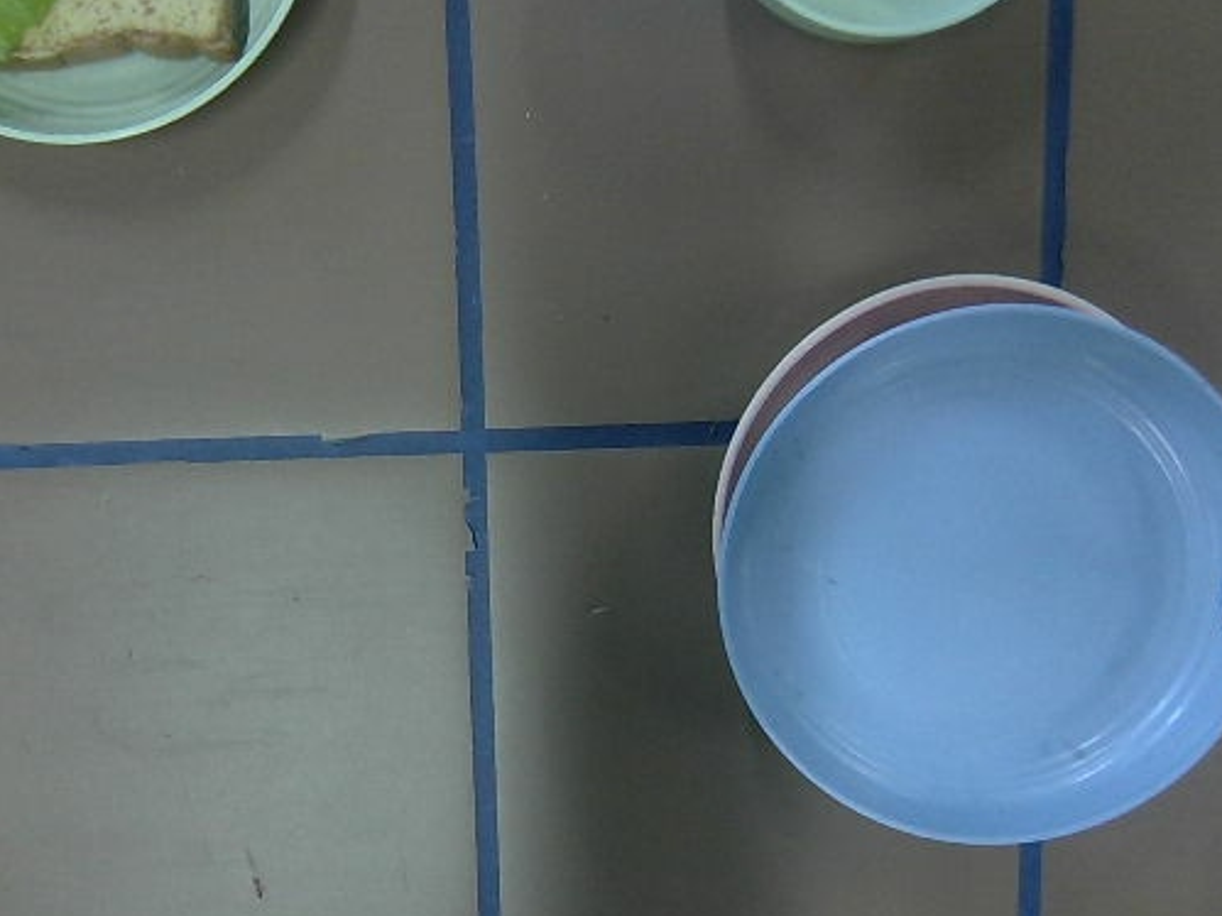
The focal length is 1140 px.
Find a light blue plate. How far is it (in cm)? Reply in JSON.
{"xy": [990, 527], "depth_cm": 47.1}
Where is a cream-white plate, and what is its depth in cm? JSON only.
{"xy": [121, 99], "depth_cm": 44.9}
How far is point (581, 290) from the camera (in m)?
0.467
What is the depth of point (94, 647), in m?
0.486
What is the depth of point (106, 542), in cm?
48.0
